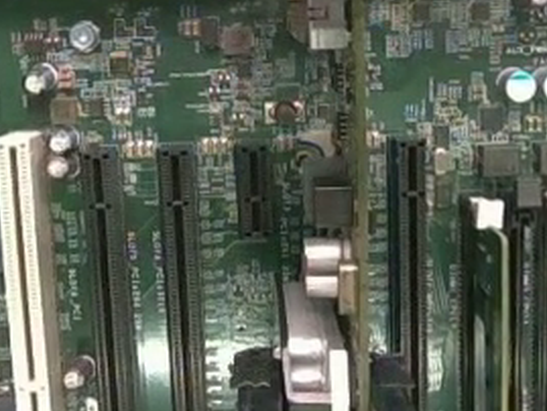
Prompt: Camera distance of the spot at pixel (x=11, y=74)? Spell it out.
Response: two hundred ten millimetres

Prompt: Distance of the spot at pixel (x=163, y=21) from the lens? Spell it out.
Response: two hundred eight millimetres

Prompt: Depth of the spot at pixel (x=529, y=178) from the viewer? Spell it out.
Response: two hundred four millimetres

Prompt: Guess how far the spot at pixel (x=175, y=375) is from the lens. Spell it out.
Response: two hundred twenty-seven millimetres

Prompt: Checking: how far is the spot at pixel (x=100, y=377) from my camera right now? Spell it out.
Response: two hundred twenty-five millimetres

